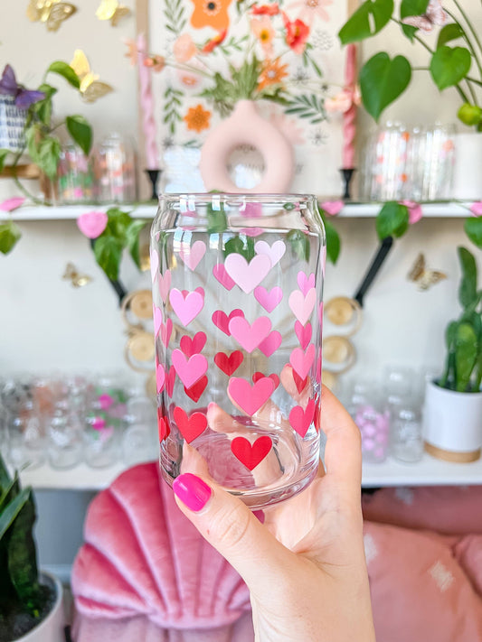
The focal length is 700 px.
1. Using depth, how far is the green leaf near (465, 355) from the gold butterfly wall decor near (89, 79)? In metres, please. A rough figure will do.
Roughly 0.79 metres in a straight line.
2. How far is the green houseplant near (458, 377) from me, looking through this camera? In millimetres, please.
It's roughly 1222 millimetres from the lens.
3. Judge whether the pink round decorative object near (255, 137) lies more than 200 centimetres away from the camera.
no
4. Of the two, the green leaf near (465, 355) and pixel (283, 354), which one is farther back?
My answer is the green leaf near (465, 355).
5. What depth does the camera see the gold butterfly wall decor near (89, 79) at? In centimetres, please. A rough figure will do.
It's about 114 centimetres away.
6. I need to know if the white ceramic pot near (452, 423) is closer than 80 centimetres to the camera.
no
